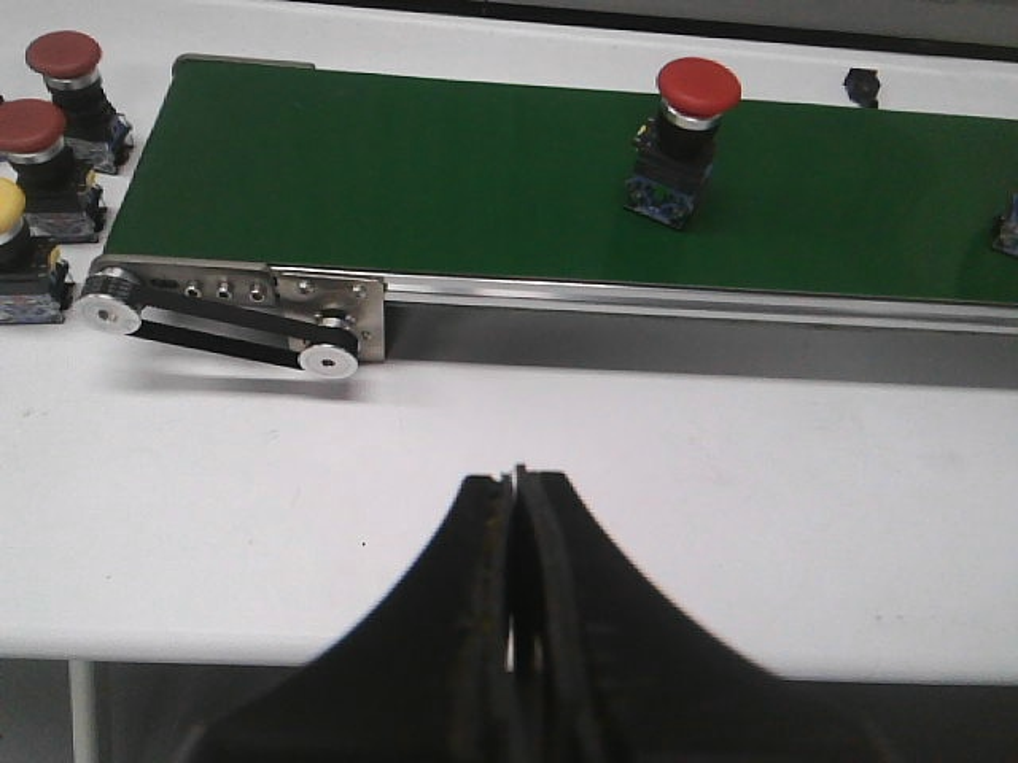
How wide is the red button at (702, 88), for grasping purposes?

approximately 3.7 centimetres

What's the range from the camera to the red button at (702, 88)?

approximately 35.4 centimetres

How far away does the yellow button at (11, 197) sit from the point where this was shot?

approximately 36.4 centimetres

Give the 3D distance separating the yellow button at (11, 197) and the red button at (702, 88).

approximately 32.1 centimetres

